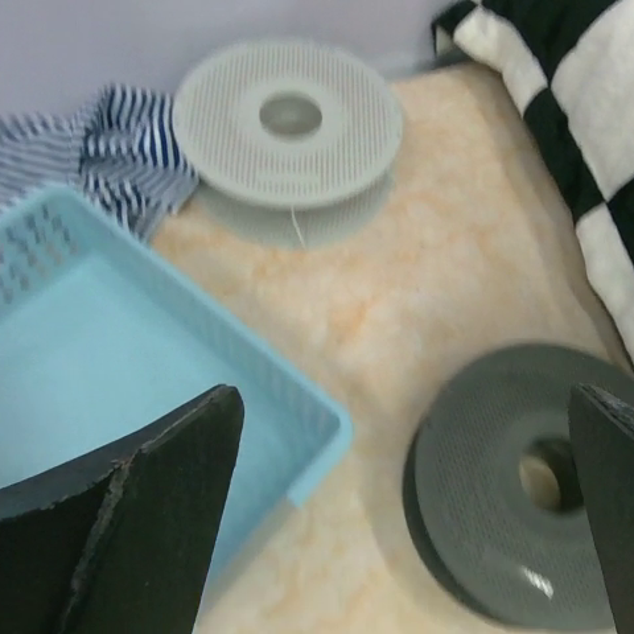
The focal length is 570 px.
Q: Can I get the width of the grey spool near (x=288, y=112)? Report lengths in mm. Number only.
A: 187
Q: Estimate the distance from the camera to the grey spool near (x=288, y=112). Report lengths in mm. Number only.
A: 519
